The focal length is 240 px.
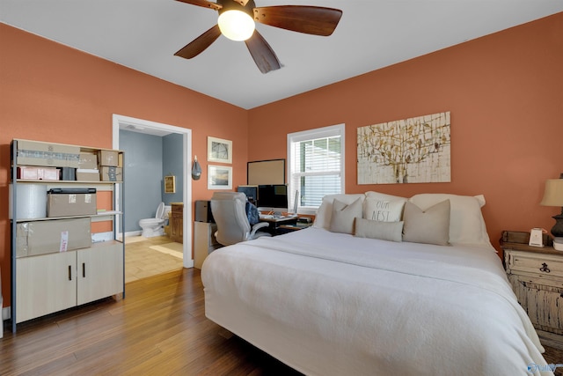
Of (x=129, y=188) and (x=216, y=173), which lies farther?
(x=129, y=188)

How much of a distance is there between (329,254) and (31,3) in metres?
3.19

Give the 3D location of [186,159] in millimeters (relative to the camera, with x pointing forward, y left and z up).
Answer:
(3729, 1497, 441)

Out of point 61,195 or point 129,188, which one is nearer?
point 61,195

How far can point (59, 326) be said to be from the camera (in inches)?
82.3

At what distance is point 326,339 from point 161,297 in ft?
7.10

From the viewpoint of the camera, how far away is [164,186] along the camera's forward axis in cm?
638

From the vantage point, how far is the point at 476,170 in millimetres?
2504

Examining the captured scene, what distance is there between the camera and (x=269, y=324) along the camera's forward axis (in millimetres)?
1458

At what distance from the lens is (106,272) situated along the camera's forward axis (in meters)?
2.51

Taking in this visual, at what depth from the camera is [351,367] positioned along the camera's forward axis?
1.14 m

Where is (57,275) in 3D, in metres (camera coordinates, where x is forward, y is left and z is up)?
(2.20, 2.07, -0.80)

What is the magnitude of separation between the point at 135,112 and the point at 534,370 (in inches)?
156

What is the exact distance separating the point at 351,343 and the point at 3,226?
311cm

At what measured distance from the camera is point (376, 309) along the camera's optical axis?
110 cm

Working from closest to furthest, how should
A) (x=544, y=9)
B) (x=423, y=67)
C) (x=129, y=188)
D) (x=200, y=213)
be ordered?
1. (x=544, y=9)
2. (x=423, y=67)
3. (x=200, y=213)
4. (x=129, y=188)

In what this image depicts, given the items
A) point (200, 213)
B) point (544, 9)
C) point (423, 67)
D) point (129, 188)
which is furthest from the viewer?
point (129, 188)

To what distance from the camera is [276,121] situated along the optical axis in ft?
13.9

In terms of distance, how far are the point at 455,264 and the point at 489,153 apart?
5.36 ft

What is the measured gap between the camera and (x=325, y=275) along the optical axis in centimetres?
134

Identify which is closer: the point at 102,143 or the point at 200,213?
the point at 102,143

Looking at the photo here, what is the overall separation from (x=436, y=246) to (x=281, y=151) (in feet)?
9.12

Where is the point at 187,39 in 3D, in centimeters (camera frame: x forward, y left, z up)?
(248, 98, 155)
